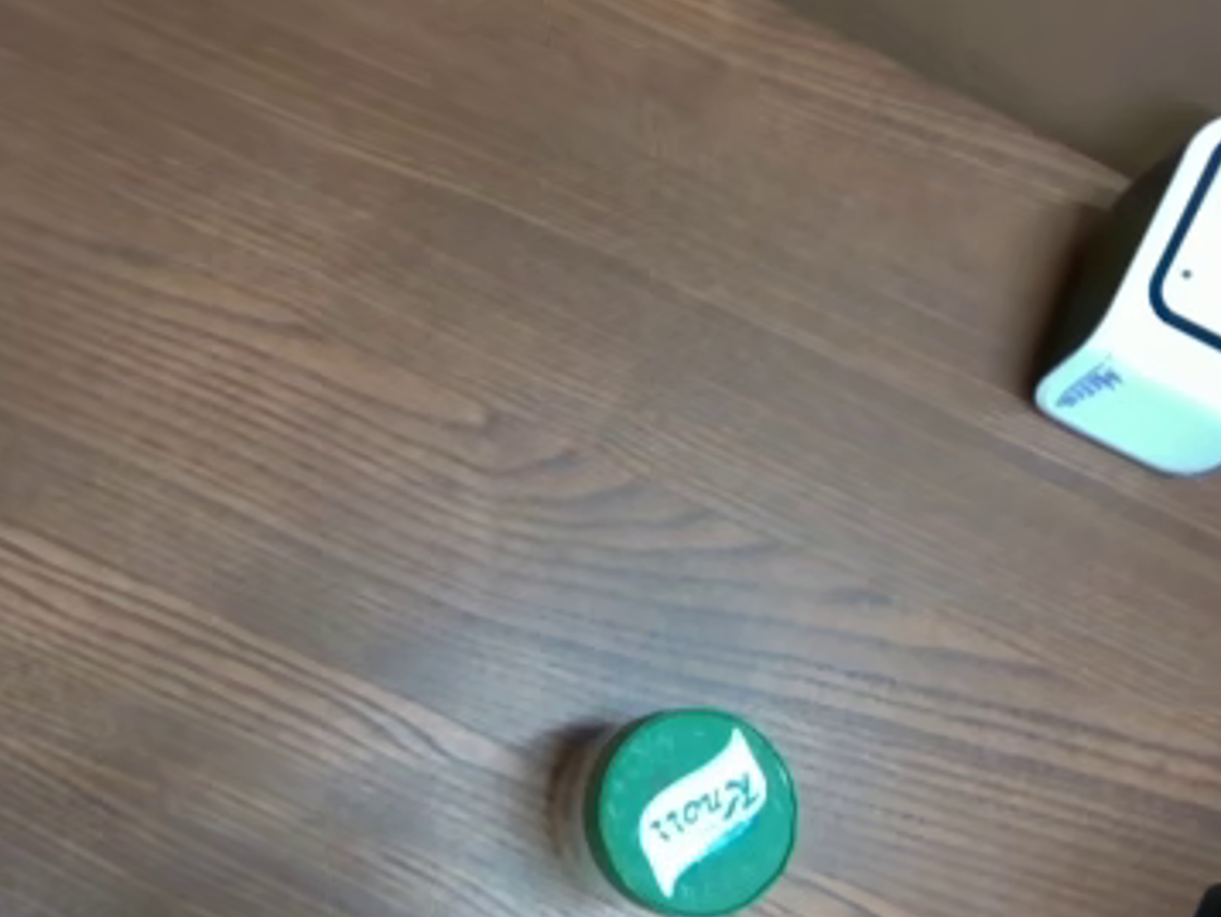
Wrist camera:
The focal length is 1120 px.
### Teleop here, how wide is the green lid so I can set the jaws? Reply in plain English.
The width of the green lid is 6.7 centimeters.

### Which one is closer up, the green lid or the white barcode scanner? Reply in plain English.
The nearer to the camera, of the green lid and the white barcode scanner, is the green lid.

